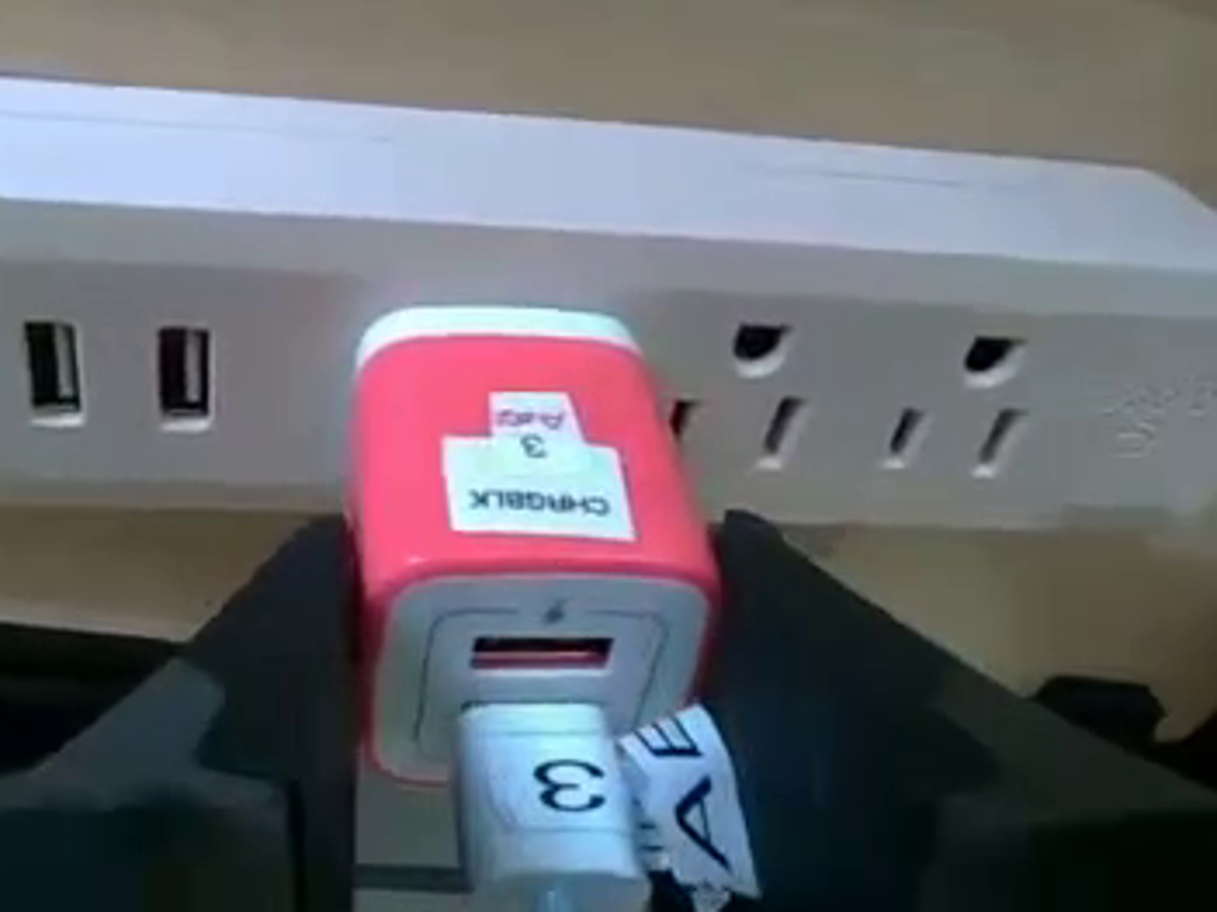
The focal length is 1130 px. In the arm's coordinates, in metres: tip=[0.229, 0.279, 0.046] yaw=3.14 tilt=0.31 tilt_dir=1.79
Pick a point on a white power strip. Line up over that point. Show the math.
White power strip: pixel (32, 275)
Spot straight below the gripper: (558, 573)
Gap right in the image ~ -0.048 m
Gap up in the image ~ 0.025 m
Image right, in the arm's axes = (cos(yaw), sin(yaw)) = (cos(3.14), sin(3.14)) = (-1.000, 0.002)
Image up, in the arm's axes = (-sin(yaw), cos(yaw)) = (-0.002, -1.000)
Move = gap right * image right + gap up * image up = -0.048 * (-1.000, 0.002) + 0.025 * (-0.002, -1.000) = (0.048, -0.025) m
New position = tip + move = (0.229, 0.279) + (0.048, -0.025) = (0.277, 0.254) m
Distance to move = sqrt(0.048**2 + (-0.025)**2) = 0.054 m
Already lined up (within 0.02 m)? 0.054 >= 0.02, so no
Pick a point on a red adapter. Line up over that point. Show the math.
Red adapter: pixel (521, 549)
Spot straight below the gripper: (558, 573)
Gap right in the image ~ -0.006 m
Gap up in the image ~ 0.017 m
Image right, in the arm's axes = (cos(yaw), sin(yaw)) = (cos(3.14), sin(3.14)) = (-1.000, 0.002)
Image up, in the arm's axes = (-sin(yaw), cos(yaw)) = (-0.002, -1.000)
Move = gap right * image right + gap up * image up = -0.006 * (-1.000, 0.002) + 0.017 * (-0.002, -1.000) = (0.006, -0.017) m
New position = tip + move = (0.229, 0.279) + (0.006, -0.017) = (0.235, 0.262) m
Distance to move = sqrt(0.006**2 + (-0.017)**2) = 0.018 m
Already lined up (within 0.02 m)? 0.018 < 0.02, so yes
